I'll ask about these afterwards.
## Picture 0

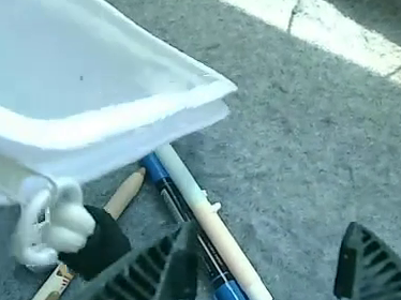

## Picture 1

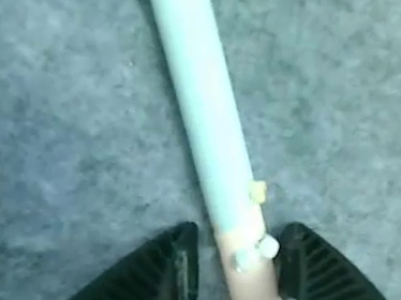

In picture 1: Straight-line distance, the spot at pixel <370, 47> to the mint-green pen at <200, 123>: forty-three millimetres.
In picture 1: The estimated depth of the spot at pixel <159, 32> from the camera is one hundred eight millimetres.
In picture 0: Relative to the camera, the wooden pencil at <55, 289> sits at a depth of two hundred sixty-seven millimetres.
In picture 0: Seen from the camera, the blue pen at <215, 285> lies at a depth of two hundred sixty-nine millimetres.
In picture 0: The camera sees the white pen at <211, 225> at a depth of two hundred eighty-four millimetres.
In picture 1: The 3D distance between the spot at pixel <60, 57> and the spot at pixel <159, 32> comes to twenty-three millimetres.
